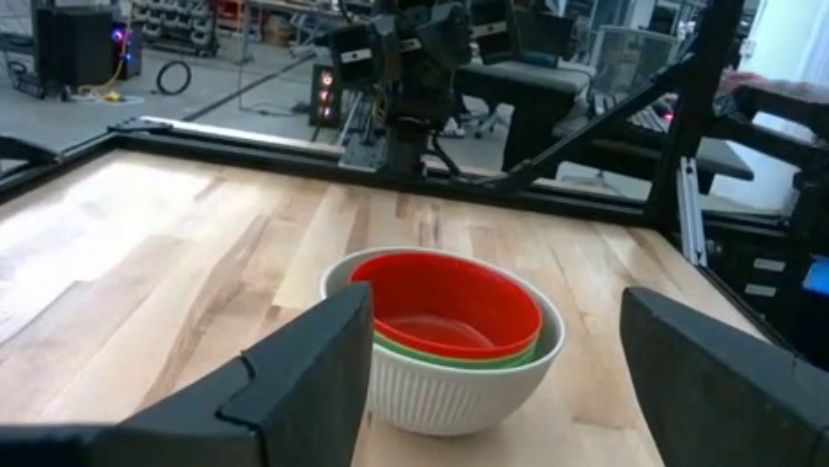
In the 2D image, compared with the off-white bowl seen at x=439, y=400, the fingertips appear higher.
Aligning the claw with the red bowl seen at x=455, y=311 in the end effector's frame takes 5 millimeters to the left and 142 millimeters down.
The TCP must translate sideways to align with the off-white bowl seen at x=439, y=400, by 14 millimeters to the left.
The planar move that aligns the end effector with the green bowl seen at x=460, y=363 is 3 millimeters to the left and 117 millimeters down.
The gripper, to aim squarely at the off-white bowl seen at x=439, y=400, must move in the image down.
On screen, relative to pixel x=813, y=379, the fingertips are higher.
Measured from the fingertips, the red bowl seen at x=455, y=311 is 285 millimeters away.
